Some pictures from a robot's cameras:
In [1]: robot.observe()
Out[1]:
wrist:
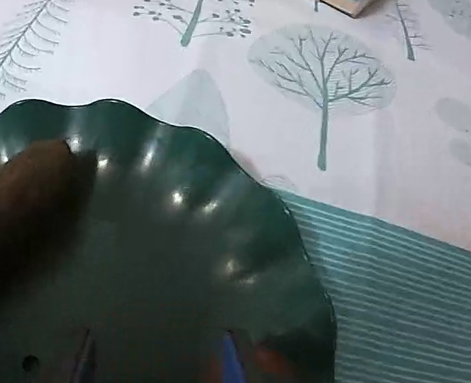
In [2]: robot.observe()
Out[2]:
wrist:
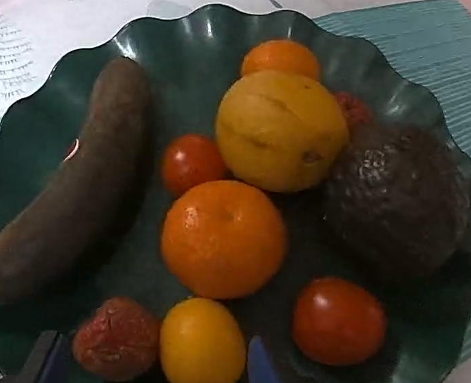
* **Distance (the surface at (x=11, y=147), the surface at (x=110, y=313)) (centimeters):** 11.0
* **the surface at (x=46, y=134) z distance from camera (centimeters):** 20.2
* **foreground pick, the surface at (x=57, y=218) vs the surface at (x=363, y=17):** surface at (x=57, y=218)
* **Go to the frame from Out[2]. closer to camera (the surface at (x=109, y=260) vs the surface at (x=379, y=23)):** surface at (x=109, y=260)
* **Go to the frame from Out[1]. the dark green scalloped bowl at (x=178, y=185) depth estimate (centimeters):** 18.4
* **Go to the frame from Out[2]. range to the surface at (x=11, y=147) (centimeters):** 19.0
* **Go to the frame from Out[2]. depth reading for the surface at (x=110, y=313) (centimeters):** 13.8
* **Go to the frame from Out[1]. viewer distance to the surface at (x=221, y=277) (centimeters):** 17.1
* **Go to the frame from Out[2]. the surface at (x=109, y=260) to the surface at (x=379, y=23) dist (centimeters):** 24.9
